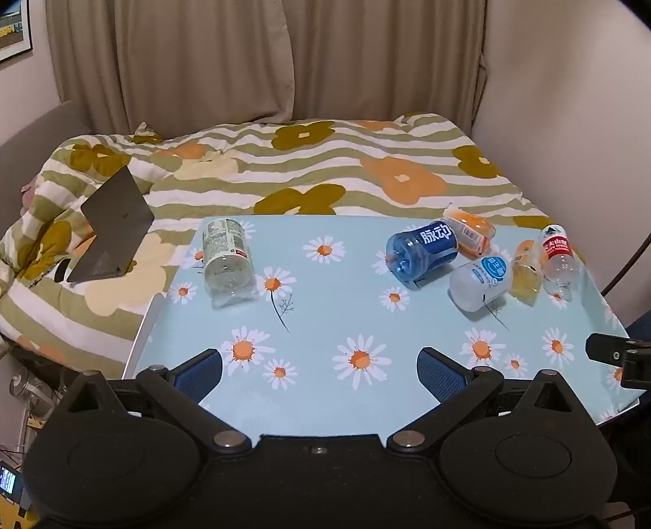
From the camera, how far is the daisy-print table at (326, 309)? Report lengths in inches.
Around 14.7 inches.
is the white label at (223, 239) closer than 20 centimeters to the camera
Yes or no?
No.
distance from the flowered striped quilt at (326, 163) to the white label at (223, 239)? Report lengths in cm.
Around 67.0 centimeters.
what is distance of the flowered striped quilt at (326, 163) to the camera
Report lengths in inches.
Around 36.8 inches.
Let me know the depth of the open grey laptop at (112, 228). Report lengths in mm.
Around 633 millimeters.
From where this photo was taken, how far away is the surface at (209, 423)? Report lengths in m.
Around 0.065 meters.
